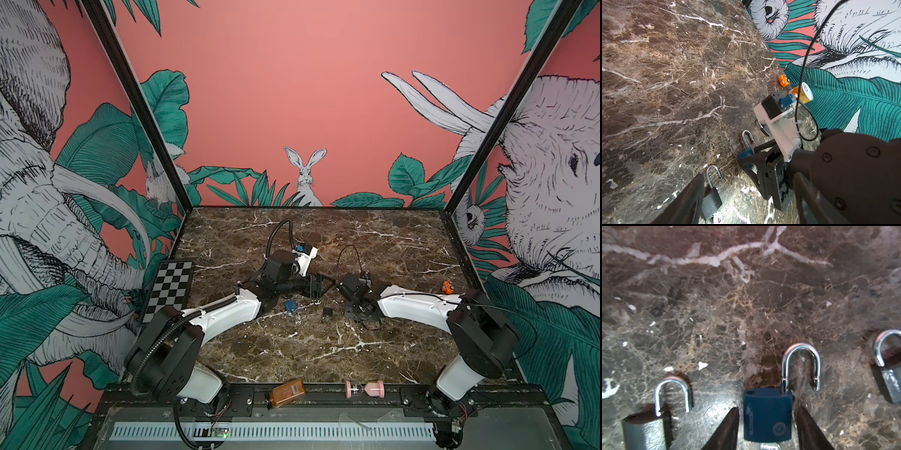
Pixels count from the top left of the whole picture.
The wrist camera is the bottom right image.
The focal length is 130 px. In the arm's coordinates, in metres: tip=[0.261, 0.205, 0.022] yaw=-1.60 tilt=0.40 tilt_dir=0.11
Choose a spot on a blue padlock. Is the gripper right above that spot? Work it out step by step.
Blue padlock: at (767, 417)
Going straight down, the gripper lands at: (765, 414)
Error right in the image ≈ 0.002 m
Error up in the image ≈ -0.002 m
Image right, in the arm's axes = (cos(yaw), sin(yaw)) = (cos(-1.60), sin(-1.60)) = (-0.029, -1.000)
Image up, in the arm's axes = (-sin(yaw), cos(yaw)) = (1.000, -0.029)
Move = error right · image right + error up · image up = 0.002 · (-0.029, -1.000) + (-0.002) · (1.000, -0.029) = (-0.002, -0.002) m
New position = tip + move = (0.261, 0.205) + (-0.002, -0.002) = (0.259, 0.203) m
Length of the move = √((-0.002)² + (-0.002)²) = 0.003 m
Lined up (within 0.02 m)? 0.003 < 0.02, so yes
